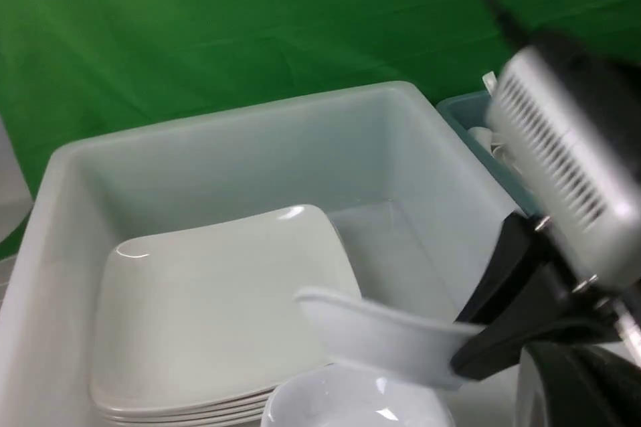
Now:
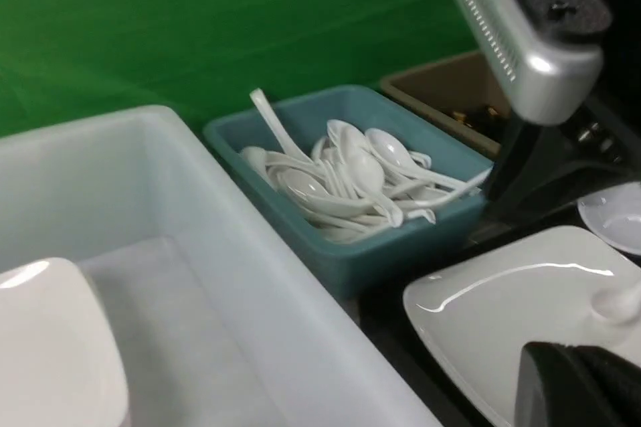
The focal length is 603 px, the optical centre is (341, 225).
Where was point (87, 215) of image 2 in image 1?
[331, 174]
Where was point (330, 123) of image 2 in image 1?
hidden
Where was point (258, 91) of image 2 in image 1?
[490, 74]
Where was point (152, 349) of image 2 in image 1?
[379, 292]
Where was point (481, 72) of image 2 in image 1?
out of view
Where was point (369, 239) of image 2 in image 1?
hidden
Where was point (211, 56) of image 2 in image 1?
[453, 39]
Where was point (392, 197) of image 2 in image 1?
hidden
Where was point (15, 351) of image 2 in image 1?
[274, 274]
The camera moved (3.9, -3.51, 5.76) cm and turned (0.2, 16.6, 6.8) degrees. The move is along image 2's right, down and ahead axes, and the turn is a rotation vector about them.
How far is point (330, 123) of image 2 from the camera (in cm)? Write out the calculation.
In image 1: hidden, so can't triangulate
Estimated depth ≈ 77.5 cm
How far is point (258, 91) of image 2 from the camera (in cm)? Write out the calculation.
In image 1: (490, 74)
Lens distortion: small
Corrected for the turn = (490, 74) rotated by (-0.2, -16.6, -6.8) degrees = (294, 74)
Parallax in x = 294 − 258 = 36 px
Pixels from centre = 294 − 341 = -47 px
Depth = (focal length × move right − pixels from centre × move ahead) ÷ parallax = (603 × 3.9 − (-47) × 5.76) ÷ 36 = (2351.7 − (-270.72)) ÷ 36 = 2622.42 ÷ 36 = 72.8 cm
